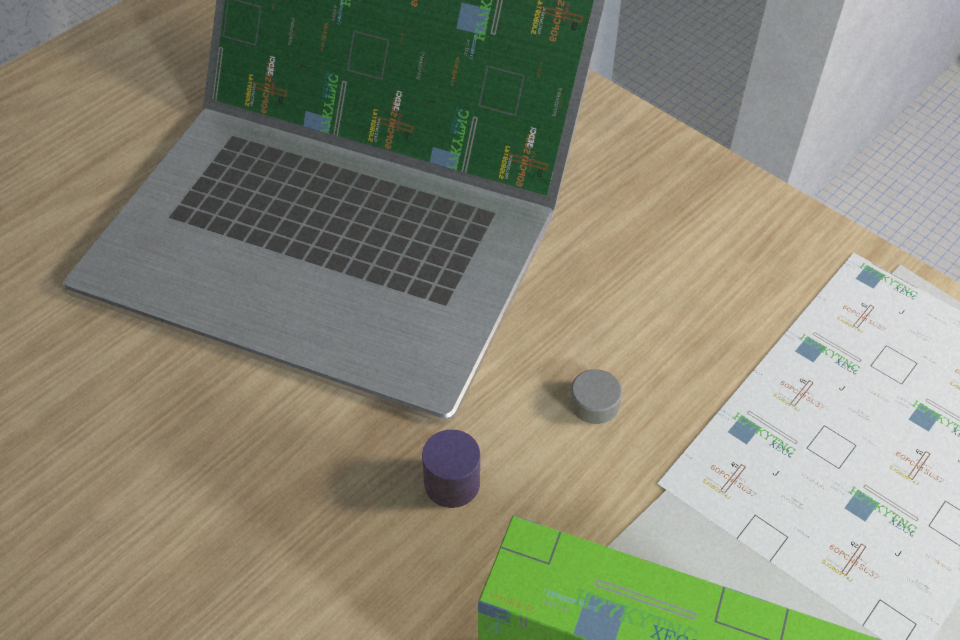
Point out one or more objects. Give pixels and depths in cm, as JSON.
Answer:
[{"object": "laptop", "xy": [357, 189], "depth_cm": 98.3}]

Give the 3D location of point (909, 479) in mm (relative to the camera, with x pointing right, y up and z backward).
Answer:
(319, -118, -818)

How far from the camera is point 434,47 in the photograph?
3.159 feet

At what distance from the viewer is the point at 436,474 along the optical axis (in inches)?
30.45

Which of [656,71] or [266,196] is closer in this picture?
[266,196]

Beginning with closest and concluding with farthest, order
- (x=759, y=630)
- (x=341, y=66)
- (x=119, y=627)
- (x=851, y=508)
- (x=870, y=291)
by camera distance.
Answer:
(x=759, y=630), (x=119, y=627), (x=851, y=508), (x=870, y=291), (x=341, y=66)

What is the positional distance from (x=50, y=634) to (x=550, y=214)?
20.35 inches

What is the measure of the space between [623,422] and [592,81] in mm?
398

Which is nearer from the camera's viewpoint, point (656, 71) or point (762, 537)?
point (762, 537)

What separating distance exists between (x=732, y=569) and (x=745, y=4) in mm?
1684

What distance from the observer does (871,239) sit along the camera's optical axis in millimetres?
965

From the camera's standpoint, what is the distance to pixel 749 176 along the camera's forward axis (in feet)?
3.320

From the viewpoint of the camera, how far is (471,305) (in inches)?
35.59

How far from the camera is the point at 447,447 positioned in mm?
787

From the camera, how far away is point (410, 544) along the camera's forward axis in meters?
0.787

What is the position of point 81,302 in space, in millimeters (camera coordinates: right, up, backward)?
(-333, 15, -921)

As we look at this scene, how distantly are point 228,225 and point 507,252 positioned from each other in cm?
24.4

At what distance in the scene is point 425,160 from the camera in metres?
0.994
